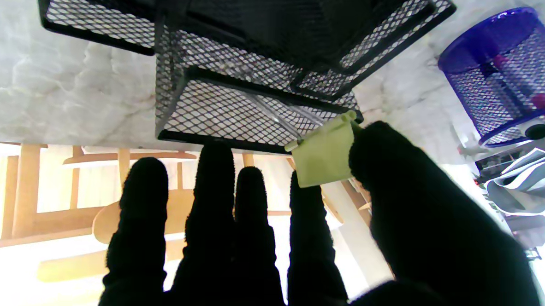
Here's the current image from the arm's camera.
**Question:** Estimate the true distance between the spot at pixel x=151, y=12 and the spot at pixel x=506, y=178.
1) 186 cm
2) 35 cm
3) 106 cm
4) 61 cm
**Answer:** 1) 186 cm

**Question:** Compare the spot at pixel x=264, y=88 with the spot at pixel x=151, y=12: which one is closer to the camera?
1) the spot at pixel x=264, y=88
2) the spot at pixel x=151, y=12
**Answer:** 1) the spot at pixel x=264, y=88

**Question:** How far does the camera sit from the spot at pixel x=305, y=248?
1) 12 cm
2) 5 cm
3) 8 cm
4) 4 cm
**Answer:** 1) 12 cm

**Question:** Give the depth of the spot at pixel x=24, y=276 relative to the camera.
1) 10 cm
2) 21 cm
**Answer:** 2) 21 cm

